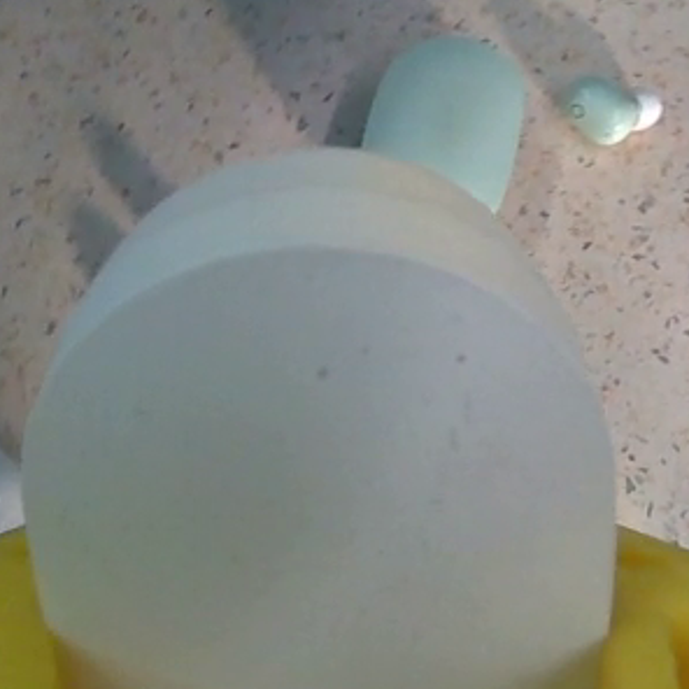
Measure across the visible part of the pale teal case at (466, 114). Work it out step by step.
True span ~ 4.0 cm
Endpoints: (382, 75), (517, 138)
Span in the image = sqrt((517 - 382)**2 + (138 - 75)**2) = 149 px
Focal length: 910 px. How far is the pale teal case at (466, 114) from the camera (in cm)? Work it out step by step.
Distance from the camera = focal length * true span / span in the image = 910 * 4.0 / 149 = 24.4 cm
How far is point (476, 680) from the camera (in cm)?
6.3
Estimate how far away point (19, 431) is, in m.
0.245
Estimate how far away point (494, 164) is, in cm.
23.8
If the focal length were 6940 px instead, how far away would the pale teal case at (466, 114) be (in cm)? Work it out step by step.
Distance from the camera = focal length * true span / span in the image = 6940 * 4.0 / 149 = 186.3 cm
